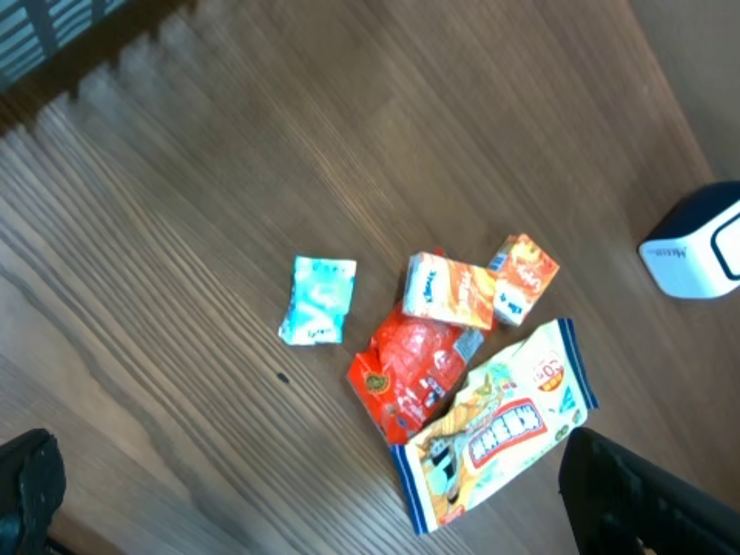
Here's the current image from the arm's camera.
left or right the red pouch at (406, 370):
right
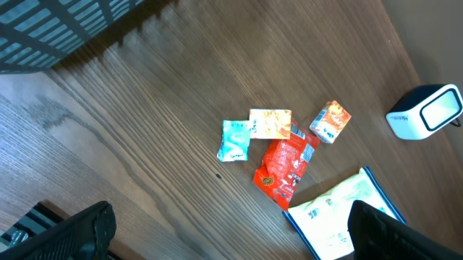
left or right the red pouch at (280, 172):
right
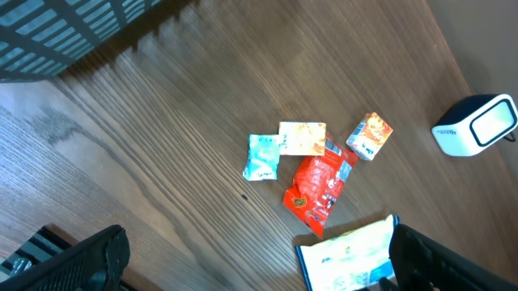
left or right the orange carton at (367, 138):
right
